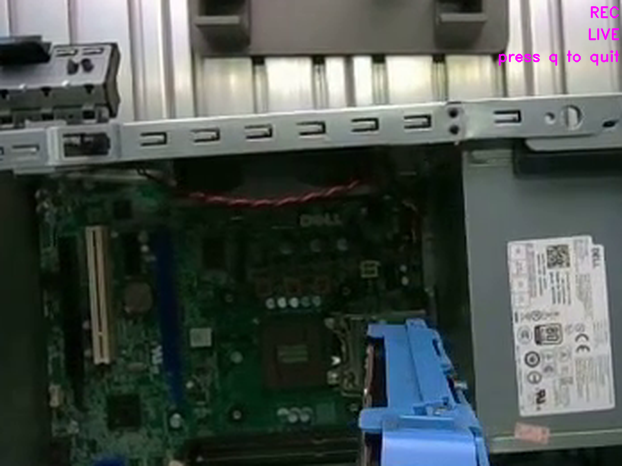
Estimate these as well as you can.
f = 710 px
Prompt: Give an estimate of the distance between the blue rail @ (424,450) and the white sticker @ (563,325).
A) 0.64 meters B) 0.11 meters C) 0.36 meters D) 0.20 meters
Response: D) 0.20 meters

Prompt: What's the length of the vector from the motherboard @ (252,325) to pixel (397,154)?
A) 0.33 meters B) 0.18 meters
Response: B) 0.18 meters

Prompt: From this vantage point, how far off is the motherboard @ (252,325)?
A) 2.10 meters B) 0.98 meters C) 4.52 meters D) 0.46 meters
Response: D) 0.46 meters

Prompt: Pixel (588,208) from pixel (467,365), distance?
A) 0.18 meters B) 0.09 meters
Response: B) 0.09 meters

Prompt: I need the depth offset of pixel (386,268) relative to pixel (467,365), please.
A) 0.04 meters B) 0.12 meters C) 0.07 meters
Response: B) 0.12 meters

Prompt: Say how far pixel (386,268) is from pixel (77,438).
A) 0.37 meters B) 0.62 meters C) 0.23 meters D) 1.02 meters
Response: C) 0.23 meters

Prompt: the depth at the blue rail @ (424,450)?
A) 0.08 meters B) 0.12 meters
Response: B) 0.12 meters

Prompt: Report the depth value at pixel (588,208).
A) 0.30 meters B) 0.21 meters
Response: A) 0.30 meters

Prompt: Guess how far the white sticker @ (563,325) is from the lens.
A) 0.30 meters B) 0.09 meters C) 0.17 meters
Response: A) 0.30 meters

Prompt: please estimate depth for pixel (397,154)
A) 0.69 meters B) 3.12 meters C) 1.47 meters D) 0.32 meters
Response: D) 0.32 meters

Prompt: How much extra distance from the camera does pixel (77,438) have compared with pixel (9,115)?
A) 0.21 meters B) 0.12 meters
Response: B) 0.12 meters

